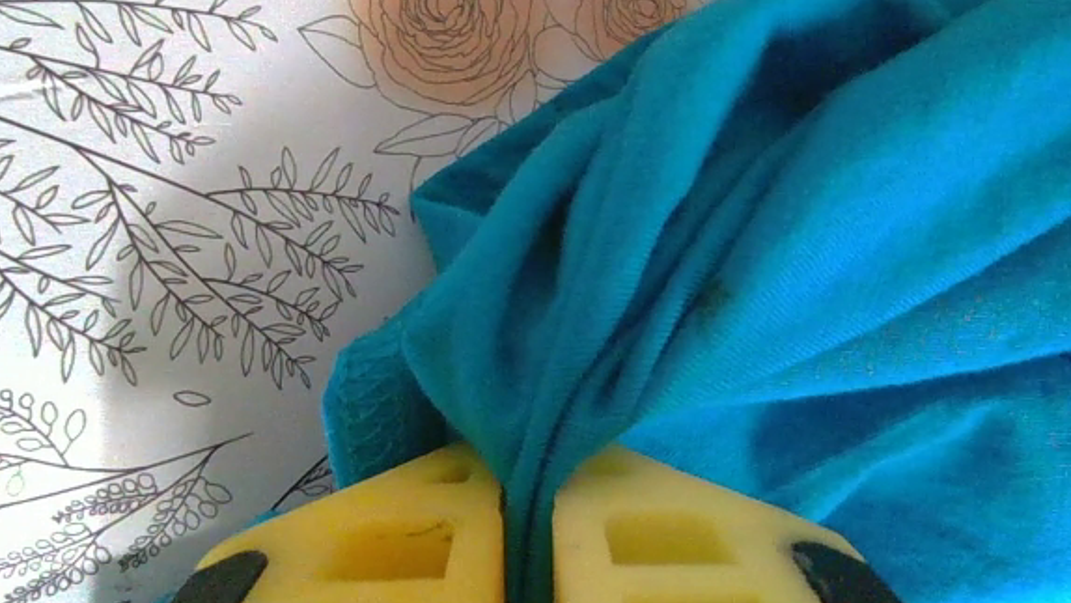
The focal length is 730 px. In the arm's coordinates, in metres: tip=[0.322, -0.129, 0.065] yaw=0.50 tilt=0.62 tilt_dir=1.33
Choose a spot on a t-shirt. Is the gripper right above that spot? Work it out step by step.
T-shirt: at (808, 223)
Where the gripper would land: (412, 382)
Gap right in the image ≈ 0.024 m
Gap up in the image ≈ 0.032 m
Image right, in the arm's axes = (cos(yaw), sin(yaw)) = (cos(0.50), sin(0.50)) = (0.878, 0.479)
Image up, in the arm's axes = (-sin(yaw), cos(yaw)) = (-0.479, 0.878)
Move = gap right × image right + gap up × image up = 0.024 × (0.878, 0.479) + 0.032 × (-0.479, 0.878) = (0.006, 0.040) m
New position = tip + move = (0.322, -0.129) + (0.006, 0.040) = (0.328, -0.089) m
Length of the move = √(0.006² + 0.040²) = 0.040 m
Lined up (within 0.02 m)? 0.040 ≥ 0.02, so no
